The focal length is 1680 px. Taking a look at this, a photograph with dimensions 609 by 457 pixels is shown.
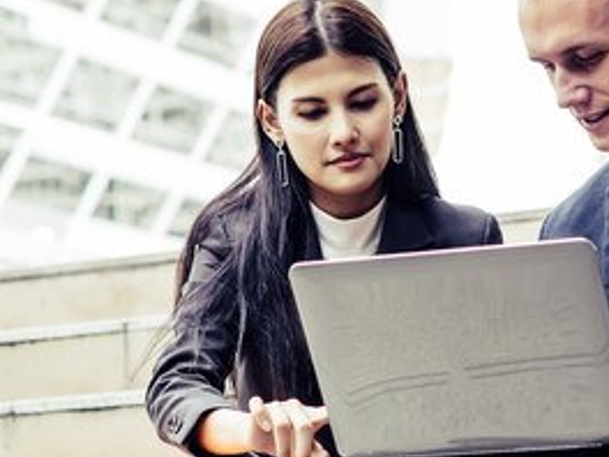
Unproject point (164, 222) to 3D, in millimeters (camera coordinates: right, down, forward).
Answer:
(-3412, -140, 41216)

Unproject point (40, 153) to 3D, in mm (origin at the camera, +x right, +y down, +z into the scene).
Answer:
(-5733, -1626, 36621)

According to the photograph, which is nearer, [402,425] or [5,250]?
[402,425]

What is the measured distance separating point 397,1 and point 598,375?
6.66m

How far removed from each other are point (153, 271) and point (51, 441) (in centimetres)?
96

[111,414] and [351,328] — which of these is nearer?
[351,328]

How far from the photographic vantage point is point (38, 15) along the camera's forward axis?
3737 cm

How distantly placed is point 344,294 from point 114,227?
38.2m

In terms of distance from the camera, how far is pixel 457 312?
171cm

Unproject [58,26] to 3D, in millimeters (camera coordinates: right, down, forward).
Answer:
(-5546, -4556, 38119)

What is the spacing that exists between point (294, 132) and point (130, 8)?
3868 centimetres

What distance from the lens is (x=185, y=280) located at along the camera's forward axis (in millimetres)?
2735

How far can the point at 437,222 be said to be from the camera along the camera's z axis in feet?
8.57

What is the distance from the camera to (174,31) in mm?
42107

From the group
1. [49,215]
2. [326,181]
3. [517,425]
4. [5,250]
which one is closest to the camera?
[517,425]

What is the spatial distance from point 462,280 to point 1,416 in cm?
219

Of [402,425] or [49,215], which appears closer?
[402,425]

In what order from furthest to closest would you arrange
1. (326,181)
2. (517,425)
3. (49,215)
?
1. (49,215)
2. (326,181)
3. (517,425)

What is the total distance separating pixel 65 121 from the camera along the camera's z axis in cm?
3766

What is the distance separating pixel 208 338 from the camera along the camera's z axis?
8.43ft

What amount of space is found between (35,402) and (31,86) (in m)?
34.0

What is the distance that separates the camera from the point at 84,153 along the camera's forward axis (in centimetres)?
3827

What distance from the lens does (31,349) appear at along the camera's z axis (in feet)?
13.6
